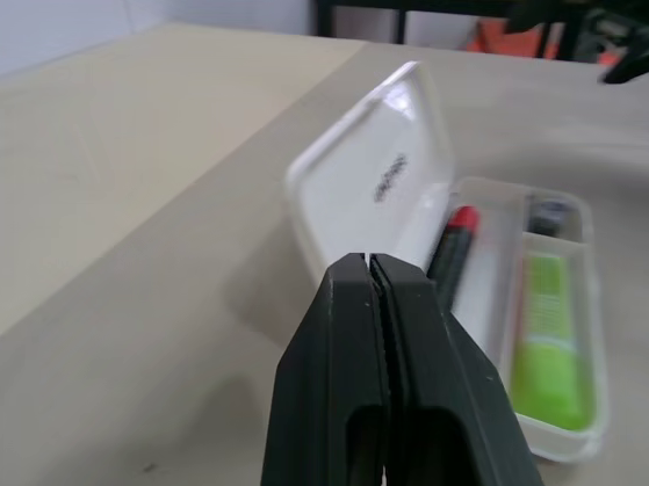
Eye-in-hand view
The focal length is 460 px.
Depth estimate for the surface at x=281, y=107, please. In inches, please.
19.4
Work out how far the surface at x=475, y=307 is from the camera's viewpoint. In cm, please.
23.4
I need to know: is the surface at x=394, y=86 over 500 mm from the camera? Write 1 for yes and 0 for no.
0
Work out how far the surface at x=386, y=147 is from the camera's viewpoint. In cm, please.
24.4
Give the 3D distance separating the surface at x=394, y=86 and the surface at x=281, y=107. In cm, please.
25.7
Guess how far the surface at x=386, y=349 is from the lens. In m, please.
0.067
